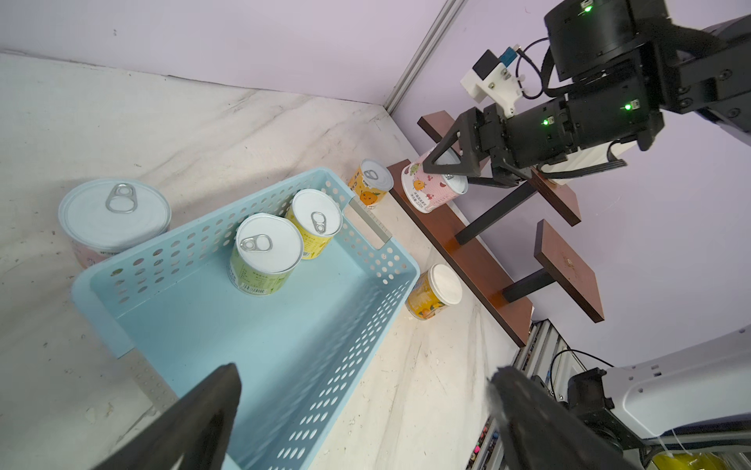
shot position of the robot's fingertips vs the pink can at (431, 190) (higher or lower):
lower
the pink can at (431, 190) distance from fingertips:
0.296 meters
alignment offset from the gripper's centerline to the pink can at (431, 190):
right: 0.085 meters, down: 0.027 meters
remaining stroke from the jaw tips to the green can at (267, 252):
0.191 meters
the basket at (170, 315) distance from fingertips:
0.266 meters
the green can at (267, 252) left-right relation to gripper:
left
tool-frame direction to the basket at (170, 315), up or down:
down
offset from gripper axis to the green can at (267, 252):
left: 0.114 meters, down: 0.064 meters
